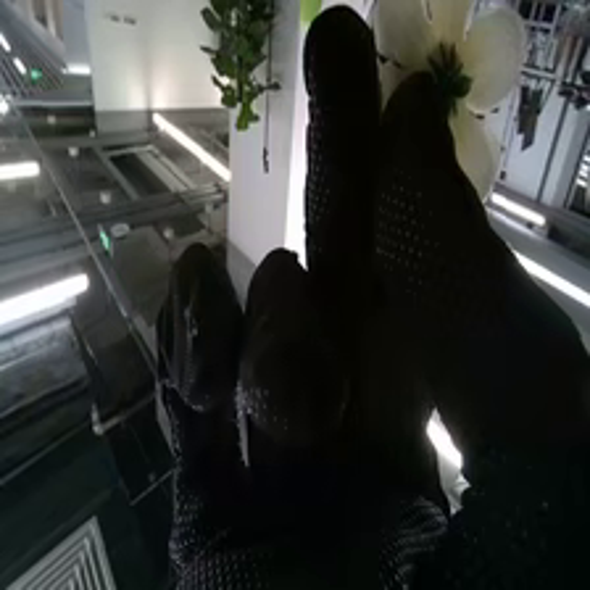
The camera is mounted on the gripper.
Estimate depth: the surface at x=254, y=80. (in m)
2.60 m
